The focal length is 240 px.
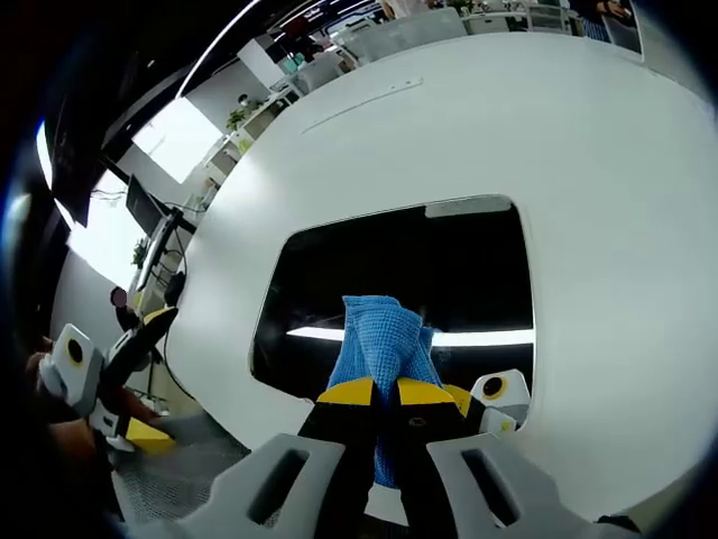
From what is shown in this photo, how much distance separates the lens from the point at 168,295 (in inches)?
16.74

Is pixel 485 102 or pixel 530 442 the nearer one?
pixel 530 442

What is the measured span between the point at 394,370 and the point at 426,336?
0.099ft

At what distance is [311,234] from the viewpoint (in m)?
0.23

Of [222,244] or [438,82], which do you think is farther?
[222,244]

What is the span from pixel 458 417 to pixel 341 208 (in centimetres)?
21.2

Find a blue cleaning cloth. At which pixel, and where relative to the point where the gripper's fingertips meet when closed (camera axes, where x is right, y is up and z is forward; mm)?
(379, 343), offset (-7, 23, -21)

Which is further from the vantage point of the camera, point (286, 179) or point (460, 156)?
point (286, 179)

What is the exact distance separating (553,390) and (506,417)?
3.0cm

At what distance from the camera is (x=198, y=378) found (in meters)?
0.24

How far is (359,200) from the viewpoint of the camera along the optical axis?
226 millimetres

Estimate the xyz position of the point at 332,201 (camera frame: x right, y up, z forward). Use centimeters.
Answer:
(-4.2, 7.8, 24.8)

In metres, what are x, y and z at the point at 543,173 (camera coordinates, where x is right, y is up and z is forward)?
(0.140, 0.081, 0.142)

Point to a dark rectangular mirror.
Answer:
[449, 275]

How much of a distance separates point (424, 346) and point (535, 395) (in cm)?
6.9

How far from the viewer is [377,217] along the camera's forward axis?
0.20 meters

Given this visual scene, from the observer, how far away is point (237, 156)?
3408 mm

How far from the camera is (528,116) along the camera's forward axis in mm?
175

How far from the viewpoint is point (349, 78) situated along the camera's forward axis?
2.095 feet
